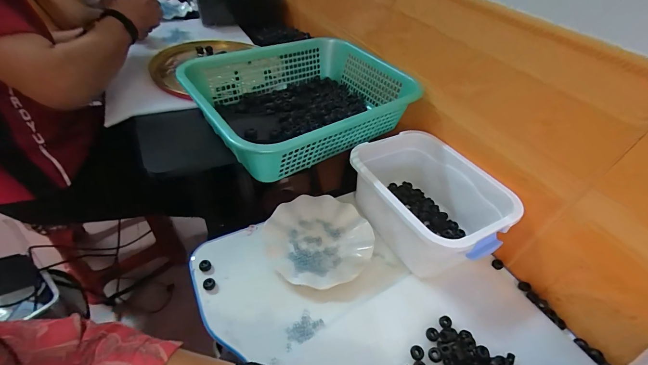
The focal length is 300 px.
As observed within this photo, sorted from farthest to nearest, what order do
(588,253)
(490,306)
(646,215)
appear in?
(490,306) > (588,253) > (646,215)

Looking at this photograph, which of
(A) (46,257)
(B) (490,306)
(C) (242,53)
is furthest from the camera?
(A) (46,257)

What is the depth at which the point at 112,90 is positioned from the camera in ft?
2.081

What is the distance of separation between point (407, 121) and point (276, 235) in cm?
36.1

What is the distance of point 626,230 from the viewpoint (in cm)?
37.1

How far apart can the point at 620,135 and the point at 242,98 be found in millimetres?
602

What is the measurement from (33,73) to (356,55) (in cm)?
60.0

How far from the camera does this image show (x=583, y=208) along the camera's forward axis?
0.407 meters

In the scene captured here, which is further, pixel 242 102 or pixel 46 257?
pixel 46 257

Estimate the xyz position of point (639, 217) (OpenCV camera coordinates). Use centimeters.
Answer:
(37.5, 4.1, 35.8)

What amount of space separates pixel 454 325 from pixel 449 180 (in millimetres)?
253

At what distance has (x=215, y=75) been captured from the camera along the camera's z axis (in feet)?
1.997

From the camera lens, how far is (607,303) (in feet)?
1.347

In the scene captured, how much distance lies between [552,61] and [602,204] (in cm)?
19.3

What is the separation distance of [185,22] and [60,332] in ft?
3.127

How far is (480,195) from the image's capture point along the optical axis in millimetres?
527

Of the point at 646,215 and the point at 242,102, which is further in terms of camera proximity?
the point at 242,102

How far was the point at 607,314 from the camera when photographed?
0.414m

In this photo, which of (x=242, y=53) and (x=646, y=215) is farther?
(x=242, y=53)

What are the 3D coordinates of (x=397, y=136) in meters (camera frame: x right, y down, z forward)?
(0.143, -0.088, 0.586)

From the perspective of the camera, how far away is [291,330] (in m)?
0.422

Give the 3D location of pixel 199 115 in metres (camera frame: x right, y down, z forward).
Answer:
(-0.258, -0.137, 0.622)

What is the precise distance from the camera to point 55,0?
4.267ft
